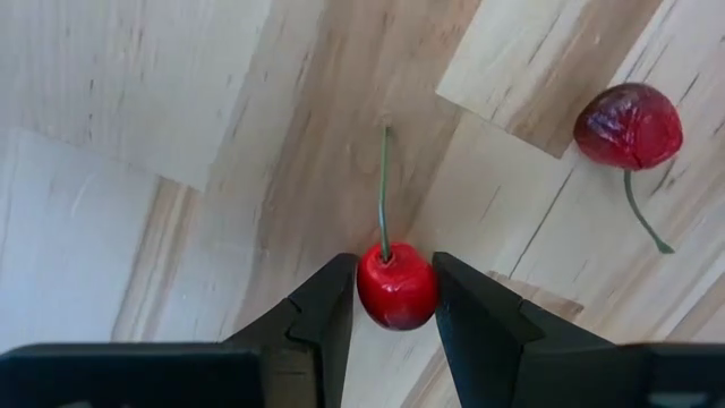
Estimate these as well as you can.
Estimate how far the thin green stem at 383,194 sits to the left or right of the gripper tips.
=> Left: 0.5 cm.
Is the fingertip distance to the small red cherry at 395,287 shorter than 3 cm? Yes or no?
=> Yes.
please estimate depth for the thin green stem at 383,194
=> Around 10.1 cm.
